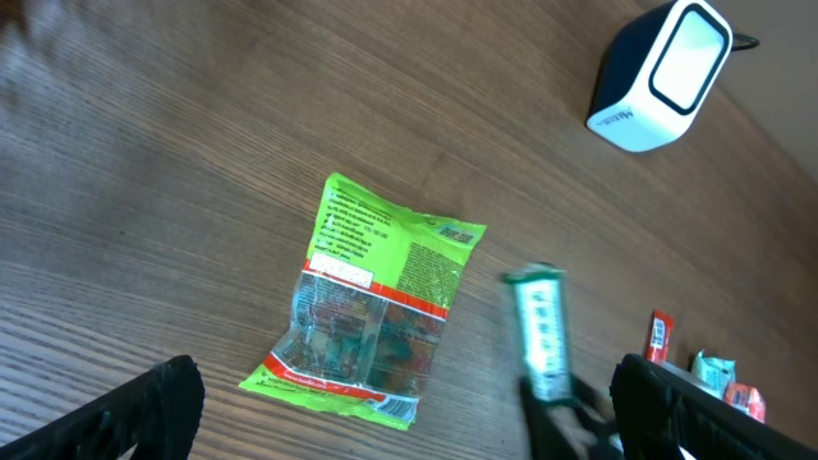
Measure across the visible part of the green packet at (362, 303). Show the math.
Real size ~ 16.0 cm
Endpoints: (323, 411), (399, 206)
Apparent size = sqrt((399 - 323)**2 + (411 - 206)**2) = 219 px
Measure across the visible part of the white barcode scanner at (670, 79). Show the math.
Real size ~ 10.3 cm
Endpoints: (609, 46), (704, 97)
Apparent size = sqrt((704 - 609)**2 + (97 - 46)**2) = 108 px
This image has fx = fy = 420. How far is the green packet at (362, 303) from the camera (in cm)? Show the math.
Distance = focal length * real size / apparent size = 420 * 16.0 / 219 = 30.7 cm
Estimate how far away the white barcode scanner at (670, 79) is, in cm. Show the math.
Distance = focal length * real size / apparent size = 420 * 10.3 / 108 = 40.1 cm
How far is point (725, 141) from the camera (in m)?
0.539
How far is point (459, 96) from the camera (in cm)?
36.6
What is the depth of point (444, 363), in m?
0.358
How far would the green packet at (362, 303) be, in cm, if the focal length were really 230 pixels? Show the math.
Distance = focal length * real size / apparent size = 230 * 16.0 / 219 = 16.8 cm
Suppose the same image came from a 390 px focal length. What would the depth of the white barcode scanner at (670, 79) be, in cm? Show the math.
Distance = focal length * real size / apparent size = 390 * 10.3 / 108 = 37.2 cm
